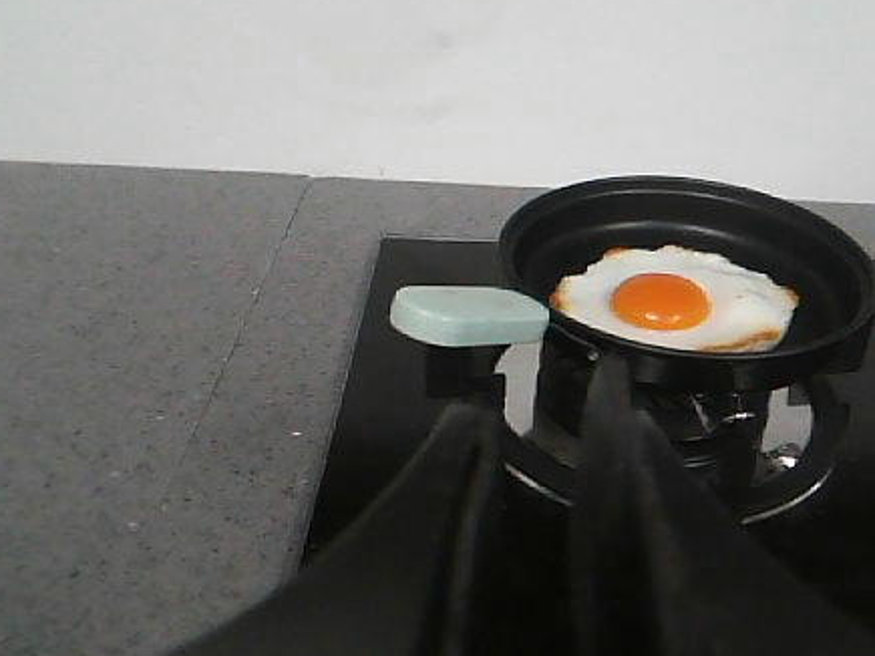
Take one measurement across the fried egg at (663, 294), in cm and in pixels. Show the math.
True span ≈ 9.8 cm
Endpoints: (571, 275), (789, 321)
Apparent span = sqrt((789 - 571)^2 + (321 - 275)^2) = 223 px
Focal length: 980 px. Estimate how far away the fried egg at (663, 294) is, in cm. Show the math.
Distance from the camera = focal length * true span / apparent span = 980 * 9.8 / 223 = 43.1 cm
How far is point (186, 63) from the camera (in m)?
0.653
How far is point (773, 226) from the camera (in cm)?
49.2
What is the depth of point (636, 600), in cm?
8.7
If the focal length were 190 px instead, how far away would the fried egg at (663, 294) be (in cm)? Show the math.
Distance from the camera = focal length * true span / apparent span = 190 * 9.8 / 223 = 8.3 cm
